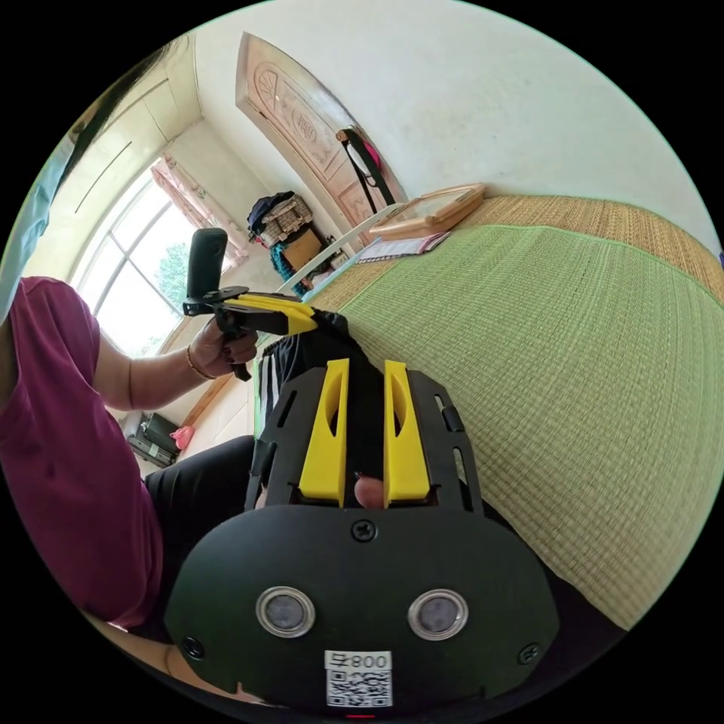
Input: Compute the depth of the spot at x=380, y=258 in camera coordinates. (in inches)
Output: 30.4 inches, roughly.
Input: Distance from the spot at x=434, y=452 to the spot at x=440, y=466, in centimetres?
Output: approx 0.6 centimetres
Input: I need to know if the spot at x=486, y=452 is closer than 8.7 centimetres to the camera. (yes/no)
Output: no
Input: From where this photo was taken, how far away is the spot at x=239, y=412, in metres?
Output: 2.254 metres.
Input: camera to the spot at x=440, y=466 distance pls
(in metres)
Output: That's 0.066 metres.
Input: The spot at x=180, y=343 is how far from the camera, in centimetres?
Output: Depth: 266.6 centimetres.
